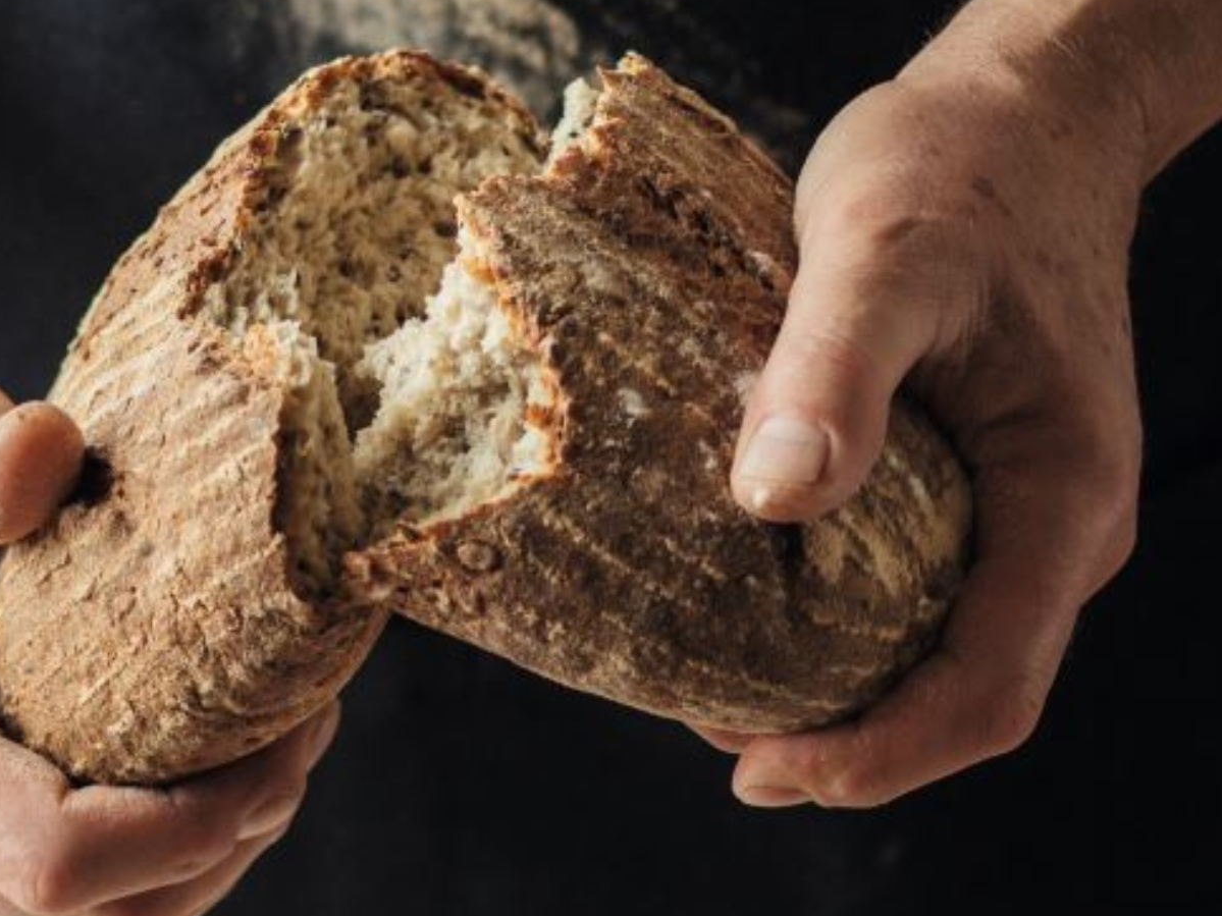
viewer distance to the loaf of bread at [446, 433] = 0.629 m
